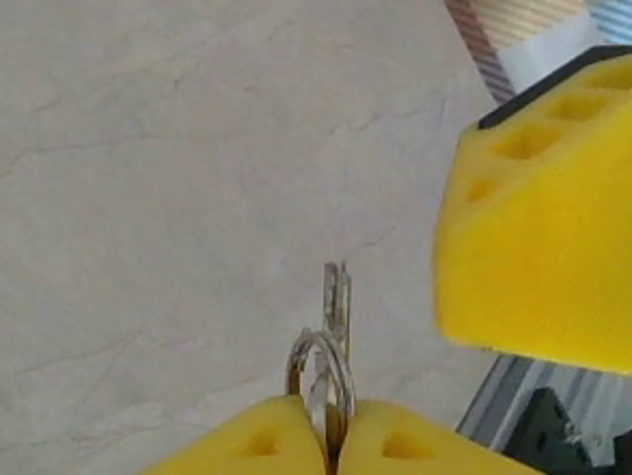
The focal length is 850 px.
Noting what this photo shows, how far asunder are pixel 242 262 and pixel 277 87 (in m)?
0.108

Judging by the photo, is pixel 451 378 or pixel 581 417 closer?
pixel 451 378

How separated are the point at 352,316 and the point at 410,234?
0.276 feet

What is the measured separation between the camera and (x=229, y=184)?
0.412m

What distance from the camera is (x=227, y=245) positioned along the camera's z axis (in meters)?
0.402

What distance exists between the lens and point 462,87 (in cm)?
62.3

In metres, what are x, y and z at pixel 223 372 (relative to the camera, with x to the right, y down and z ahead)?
(-0.040, 0.058, 0.380)

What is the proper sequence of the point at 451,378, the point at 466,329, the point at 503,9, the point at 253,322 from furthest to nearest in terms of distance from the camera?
the point at 503,9
the point at 451,378
the point at 253,322
the point at 466,329

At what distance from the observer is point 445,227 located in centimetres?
11.3

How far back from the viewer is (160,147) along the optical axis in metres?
0.385

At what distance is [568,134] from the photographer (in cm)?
12.4

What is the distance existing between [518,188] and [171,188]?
0.286 metres

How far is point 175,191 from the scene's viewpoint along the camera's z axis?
385mm

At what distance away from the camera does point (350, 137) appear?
499 millimetres

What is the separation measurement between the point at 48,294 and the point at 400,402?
0.701 feet

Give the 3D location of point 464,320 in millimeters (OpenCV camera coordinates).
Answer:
(20, 11, 114)

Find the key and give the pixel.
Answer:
(337, 307)

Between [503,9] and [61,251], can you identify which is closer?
[61,251]
